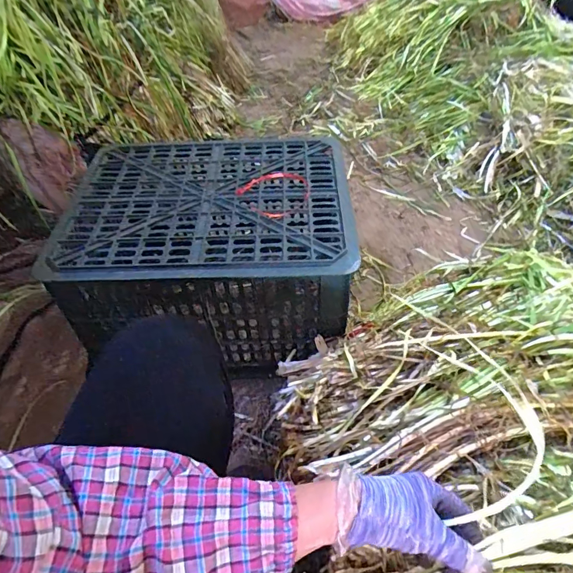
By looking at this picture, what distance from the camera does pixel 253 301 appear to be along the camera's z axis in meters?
0.651

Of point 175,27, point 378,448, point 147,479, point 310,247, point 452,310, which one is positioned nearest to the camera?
point 147,479

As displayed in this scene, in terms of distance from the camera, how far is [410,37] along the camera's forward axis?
158.2 centimetres

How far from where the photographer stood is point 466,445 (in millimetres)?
509

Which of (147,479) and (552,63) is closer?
(147,479)

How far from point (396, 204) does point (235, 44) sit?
1.002m

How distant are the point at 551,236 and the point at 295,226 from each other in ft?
2.491

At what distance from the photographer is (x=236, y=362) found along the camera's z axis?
78.8 centimetres

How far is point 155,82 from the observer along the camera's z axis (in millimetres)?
986

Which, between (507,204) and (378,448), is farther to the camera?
(507,204)

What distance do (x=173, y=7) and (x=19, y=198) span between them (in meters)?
0.707

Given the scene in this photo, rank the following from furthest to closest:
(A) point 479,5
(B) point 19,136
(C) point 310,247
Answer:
(A) point 479,5, (B) point 19,136, (C) point 310,247

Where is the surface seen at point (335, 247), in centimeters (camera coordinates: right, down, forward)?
(7.5, -6.0, 62.1)

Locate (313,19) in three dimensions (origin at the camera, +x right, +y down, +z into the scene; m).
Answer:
(0.148, -1.456, 2.207)

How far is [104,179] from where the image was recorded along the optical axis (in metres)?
0.756

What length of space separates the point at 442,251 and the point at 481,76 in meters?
0.640

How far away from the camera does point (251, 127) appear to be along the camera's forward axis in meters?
1.492

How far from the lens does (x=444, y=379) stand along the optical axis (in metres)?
0.592

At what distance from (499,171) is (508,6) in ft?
2.715

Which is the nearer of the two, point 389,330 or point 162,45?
point 389,330

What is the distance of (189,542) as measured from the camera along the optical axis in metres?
0.311

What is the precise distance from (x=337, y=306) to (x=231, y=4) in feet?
7.352

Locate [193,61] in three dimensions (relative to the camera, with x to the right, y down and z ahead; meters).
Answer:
(-0.292, -0.709, 1.276)
